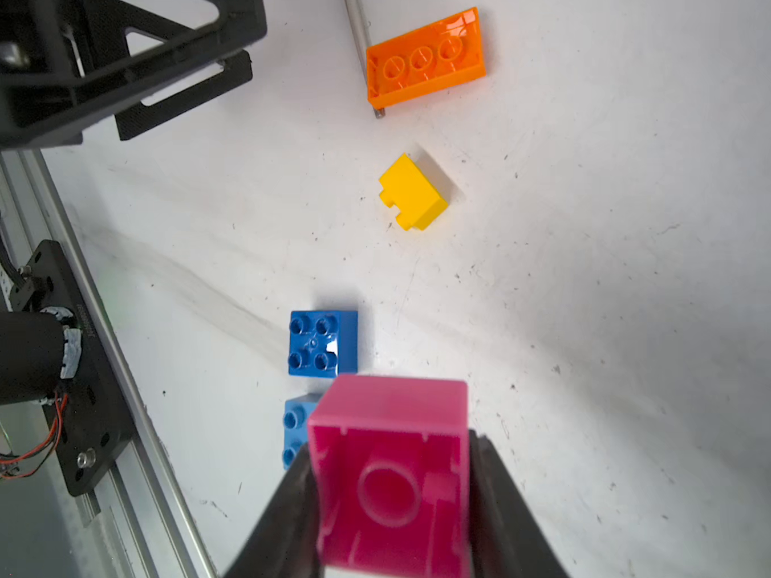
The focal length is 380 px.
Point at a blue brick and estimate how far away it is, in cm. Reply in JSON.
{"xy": [323, 344], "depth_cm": 19.5}
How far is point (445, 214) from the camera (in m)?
0.198
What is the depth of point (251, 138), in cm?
26.5
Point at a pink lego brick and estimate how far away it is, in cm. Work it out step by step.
Location: (389, 471)
Opposite edges: (315, 480), (470, 480)
Apparent size = 470 - 315 = 155 px
Physical size ≈ 3.1 cm
Distance = focal length * physical size / apparent size = 380 * 3.1 / 155 = 7.6 cm
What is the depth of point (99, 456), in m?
0.261
